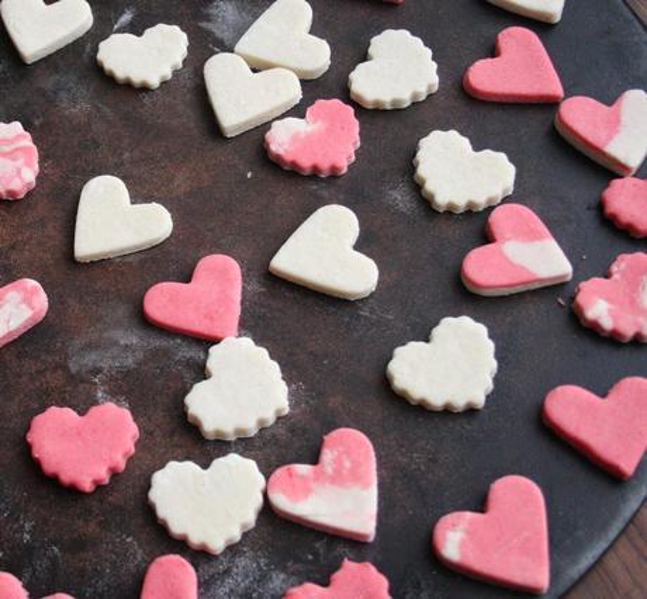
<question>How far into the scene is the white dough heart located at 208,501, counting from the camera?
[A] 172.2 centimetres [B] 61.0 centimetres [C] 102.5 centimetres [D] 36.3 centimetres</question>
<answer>B</answer>
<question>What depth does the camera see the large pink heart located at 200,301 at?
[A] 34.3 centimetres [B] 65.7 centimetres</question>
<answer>B</answer>
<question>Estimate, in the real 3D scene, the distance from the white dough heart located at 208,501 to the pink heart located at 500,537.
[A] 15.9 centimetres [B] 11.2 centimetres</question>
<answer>B</answer>
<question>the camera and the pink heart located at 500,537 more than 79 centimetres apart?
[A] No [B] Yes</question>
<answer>A</answer>
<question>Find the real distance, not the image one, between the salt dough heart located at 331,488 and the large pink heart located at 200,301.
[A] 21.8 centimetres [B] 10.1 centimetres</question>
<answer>B</answer>
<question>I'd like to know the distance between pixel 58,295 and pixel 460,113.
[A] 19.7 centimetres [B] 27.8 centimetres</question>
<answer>A</answer>
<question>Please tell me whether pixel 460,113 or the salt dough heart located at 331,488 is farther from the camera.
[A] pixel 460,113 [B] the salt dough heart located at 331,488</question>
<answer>A</answer>
